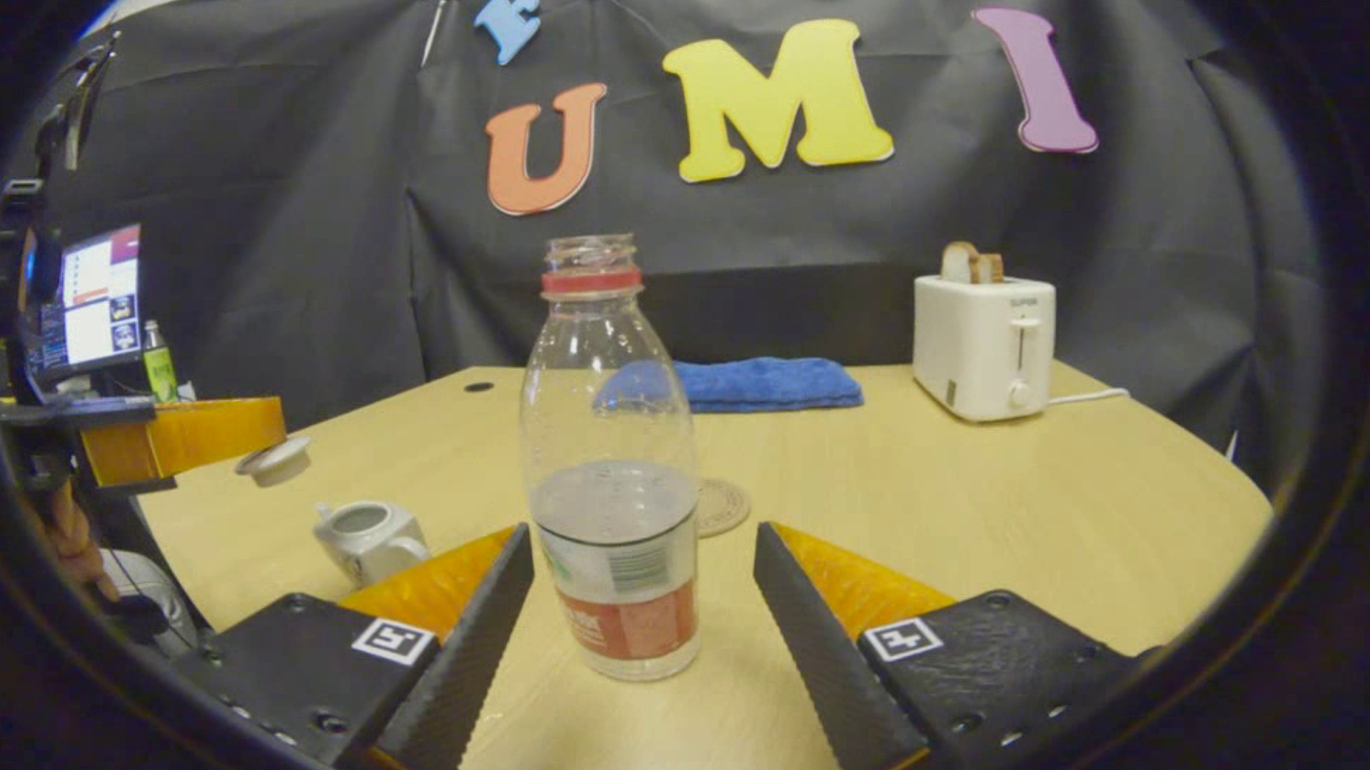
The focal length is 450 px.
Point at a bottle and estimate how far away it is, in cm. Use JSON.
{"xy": [603, 401], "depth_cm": 13.6}
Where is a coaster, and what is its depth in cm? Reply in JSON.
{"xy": [721, 510], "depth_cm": 32.6}
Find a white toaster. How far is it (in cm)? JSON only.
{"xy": [984, 324], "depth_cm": 36.2}
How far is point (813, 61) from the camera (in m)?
0.590
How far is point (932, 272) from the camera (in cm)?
56.3
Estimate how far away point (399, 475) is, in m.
0.427
